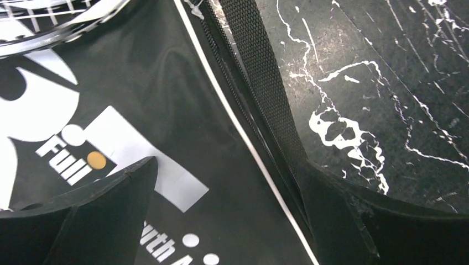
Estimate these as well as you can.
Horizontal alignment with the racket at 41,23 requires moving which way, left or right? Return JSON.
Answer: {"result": "left"}
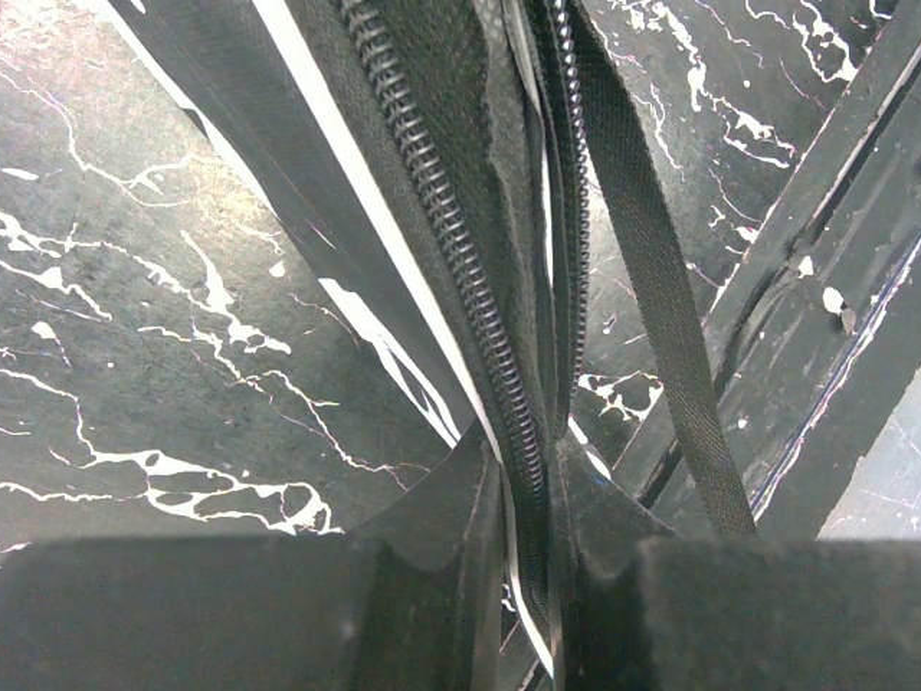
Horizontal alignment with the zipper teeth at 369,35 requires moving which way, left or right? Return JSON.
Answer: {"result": "left"}
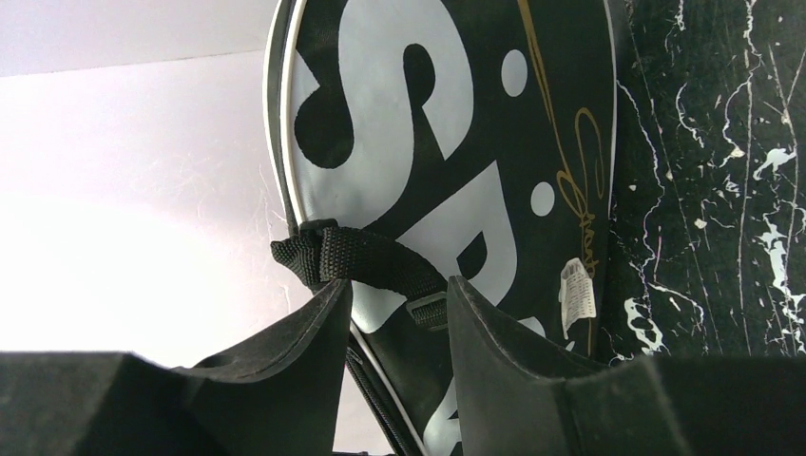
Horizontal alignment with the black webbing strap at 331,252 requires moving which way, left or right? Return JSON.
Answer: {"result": "left"}
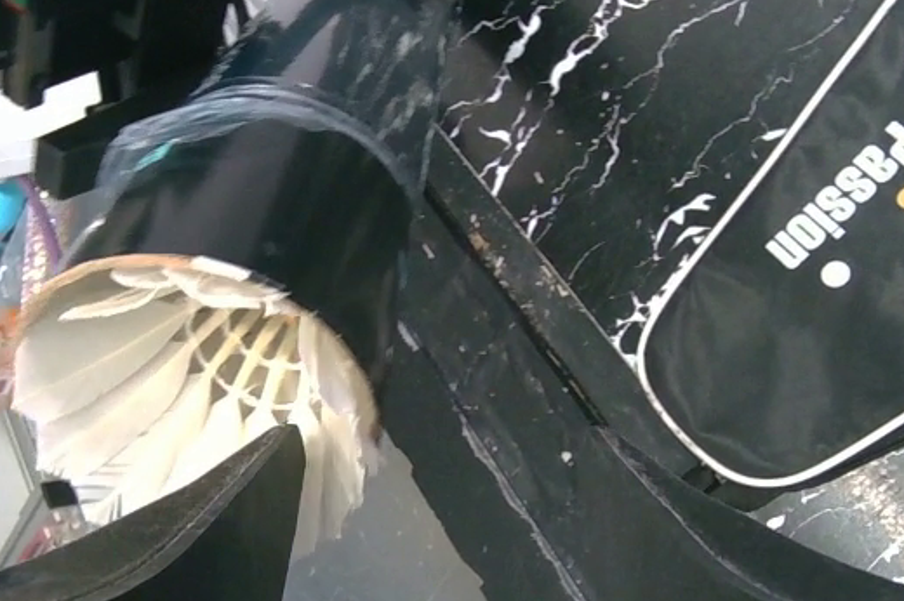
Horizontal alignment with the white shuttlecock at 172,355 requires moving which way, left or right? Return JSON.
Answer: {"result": "left"}
